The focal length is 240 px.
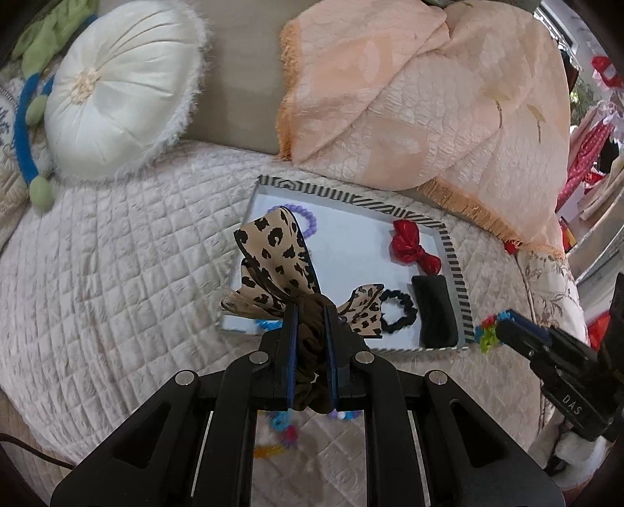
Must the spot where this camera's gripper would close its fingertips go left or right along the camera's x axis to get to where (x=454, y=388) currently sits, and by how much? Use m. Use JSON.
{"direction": "right", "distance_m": 0.047}

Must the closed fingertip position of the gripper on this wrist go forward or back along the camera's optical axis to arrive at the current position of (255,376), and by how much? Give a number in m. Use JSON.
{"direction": "back", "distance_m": 0.060}

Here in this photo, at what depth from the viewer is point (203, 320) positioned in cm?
23.8

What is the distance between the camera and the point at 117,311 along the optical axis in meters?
0.210

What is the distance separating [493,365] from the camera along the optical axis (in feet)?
0.927

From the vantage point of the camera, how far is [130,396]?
0.164m

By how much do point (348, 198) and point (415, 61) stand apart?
0.299 m

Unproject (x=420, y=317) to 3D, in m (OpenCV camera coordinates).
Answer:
(0.154, 0.085, 0.301)

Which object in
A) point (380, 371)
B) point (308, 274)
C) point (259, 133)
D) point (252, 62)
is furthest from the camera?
point (259, 133)

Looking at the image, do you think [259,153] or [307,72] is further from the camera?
[259,153]

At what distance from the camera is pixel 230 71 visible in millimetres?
332

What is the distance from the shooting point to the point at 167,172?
1.133 feet

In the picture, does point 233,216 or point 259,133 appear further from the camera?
point 259,133

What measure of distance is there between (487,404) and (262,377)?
385 mm

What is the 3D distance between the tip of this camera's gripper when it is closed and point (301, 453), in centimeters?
16.8

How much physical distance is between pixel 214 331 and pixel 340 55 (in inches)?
16.54

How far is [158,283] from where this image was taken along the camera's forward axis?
246mm

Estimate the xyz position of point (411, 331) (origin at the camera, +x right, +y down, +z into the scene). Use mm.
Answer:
(136, 99, 287)

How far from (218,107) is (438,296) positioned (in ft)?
1.664

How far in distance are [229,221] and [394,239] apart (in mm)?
242

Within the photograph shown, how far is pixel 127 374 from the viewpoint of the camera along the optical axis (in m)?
0.176

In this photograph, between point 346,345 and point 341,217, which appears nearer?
point 346,345

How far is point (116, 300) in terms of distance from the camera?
21.5cm

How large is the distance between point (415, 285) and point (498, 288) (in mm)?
262

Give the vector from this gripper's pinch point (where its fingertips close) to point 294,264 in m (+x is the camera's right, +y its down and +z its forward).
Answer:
(-0.008, -0.030, 0.005)

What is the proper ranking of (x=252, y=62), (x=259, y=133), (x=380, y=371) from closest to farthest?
(x=380, y=371) → (x=252, y=62) → (x=259, y=133)

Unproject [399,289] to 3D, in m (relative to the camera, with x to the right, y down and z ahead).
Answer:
(0.126, 0.046, 0.320)
